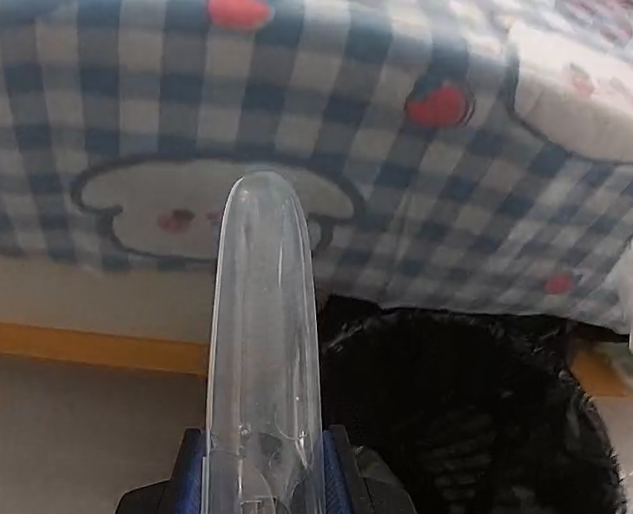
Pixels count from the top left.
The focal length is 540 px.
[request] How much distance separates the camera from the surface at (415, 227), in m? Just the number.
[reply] 0.246
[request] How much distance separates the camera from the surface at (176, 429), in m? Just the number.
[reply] 0.526
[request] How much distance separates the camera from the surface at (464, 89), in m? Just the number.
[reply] 0.184
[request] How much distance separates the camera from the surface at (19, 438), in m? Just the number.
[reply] 0.475
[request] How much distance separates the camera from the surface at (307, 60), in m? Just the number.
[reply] 0.173
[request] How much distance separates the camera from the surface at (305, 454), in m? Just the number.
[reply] 0.122
